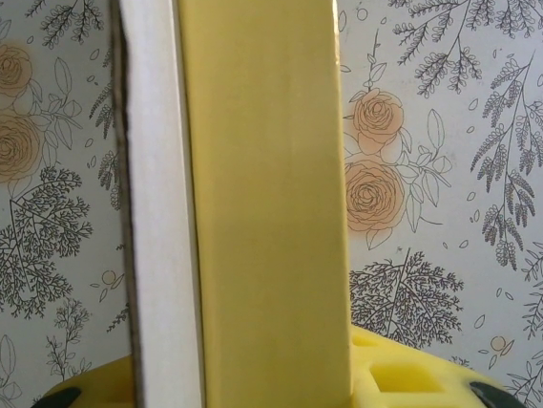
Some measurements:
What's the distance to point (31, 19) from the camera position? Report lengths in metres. 0.20 m.
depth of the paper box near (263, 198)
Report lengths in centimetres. 6 cm.
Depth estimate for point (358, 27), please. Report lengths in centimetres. 20 cm.
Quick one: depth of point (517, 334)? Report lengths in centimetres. 19 cm.
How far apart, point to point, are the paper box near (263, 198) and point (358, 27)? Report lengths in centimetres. 17 cm.
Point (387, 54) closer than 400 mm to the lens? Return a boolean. True
